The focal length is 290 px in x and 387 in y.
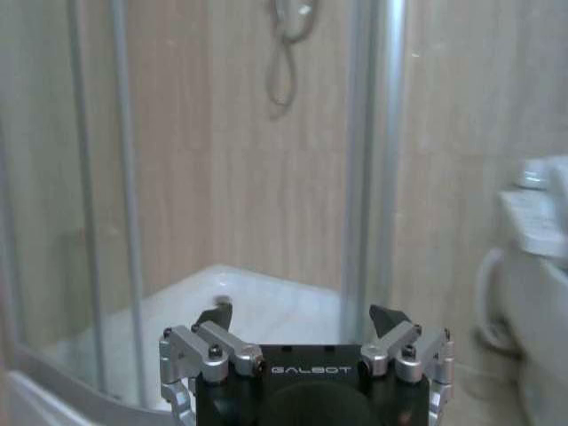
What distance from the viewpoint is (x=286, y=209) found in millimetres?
1184

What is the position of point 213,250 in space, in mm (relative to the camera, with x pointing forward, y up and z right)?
(1395, -121, -355)

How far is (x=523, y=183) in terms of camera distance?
0.736 meters

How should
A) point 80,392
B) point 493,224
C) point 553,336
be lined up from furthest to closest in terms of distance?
point 493,224 → point 80,392 → point 553,336

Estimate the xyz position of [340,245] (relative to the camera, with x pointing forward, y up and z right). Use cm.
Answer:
(108.7, -7.9, 20.3)

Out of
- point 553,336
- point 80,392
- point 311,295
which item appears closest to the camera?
point 553,336

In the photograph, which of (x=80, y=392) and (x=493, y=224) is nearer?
(x=80, y=392)

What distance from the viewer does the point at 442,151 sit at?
932 millimetres

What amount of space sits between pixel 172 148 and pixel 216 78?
310 mm

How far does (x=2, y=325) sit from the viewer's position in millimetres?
746

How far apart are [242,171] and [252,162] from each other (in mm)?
60

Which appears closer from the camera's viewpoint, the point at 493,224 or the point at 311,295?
the point at 493,224

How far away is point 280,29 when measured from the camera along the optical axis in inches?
43.75

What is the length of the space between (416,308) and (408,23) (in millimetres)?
728

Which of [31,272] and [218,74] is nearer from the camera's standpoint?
[31,272]

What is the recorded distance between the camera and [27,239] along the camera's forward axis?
0.740 metres

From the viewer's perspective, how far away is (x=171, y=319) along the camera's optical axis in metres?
1.066

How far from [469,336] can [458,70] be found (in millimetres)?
653

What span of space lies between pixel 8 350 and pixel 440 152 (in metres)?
1.324

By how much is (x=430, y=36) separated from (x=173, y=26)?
953 millimetres

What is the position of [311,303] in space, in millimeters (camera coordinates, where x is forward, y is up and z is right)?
(1161, -261, 102)

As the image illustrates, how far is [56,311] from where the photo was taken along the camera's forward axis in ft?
2.538

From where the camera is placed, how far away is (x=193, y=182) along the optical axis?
1290mm
